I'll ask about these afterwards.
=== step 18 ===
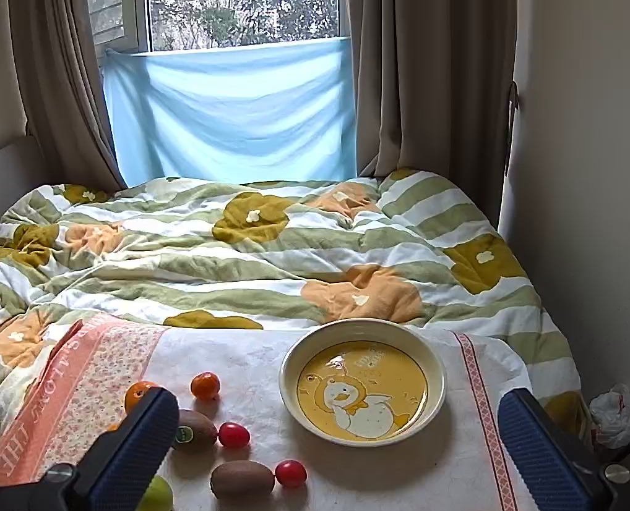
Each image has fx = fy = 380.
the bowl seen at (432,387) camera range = 1.4 ft.
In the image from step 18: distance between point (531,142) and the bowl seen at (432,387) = 3.7 ft.
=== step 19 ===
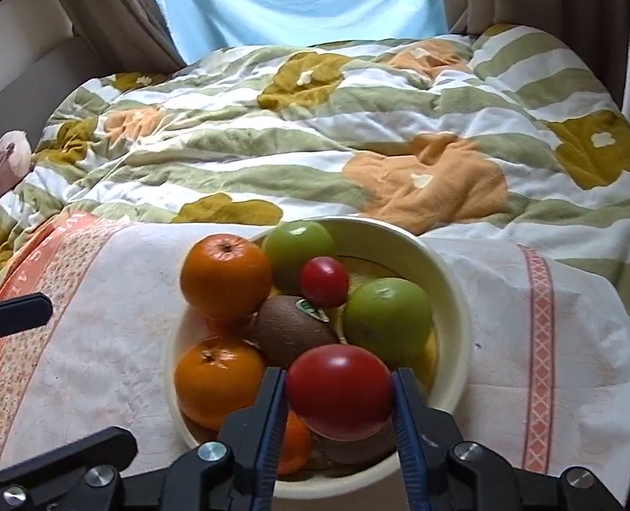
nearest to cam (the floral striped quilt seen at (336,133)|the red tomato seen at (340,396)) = The red tomato.
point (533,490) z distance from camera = 0.2 ft.
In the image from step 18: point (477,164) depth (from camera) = 4.6 ft.
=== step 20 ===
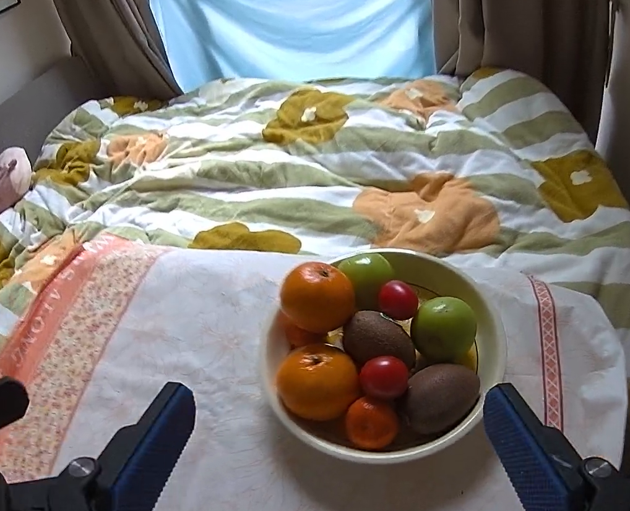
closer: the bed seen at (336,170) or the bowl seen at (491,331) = The bowl.
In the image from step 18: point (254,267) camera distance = 3.3 ft.
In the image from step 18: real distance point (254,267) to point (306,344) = 1.8 ft.
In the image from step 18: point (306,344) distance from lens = 1.6 ft.
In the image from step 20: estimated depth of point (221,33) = 4.5 ft.
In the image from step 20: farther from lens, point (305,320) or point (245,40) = Point (245,40).
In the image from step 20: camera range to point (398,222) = 2.3 ft.
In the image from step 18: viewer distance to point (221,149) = 5.4 ft.
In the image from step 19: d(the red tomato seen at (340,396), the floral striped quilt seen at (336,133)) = 2.3 ft.
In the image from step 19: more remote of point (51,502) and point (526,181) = Point (526,181).
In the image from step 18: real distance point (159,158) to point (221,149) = 1.0 ft.
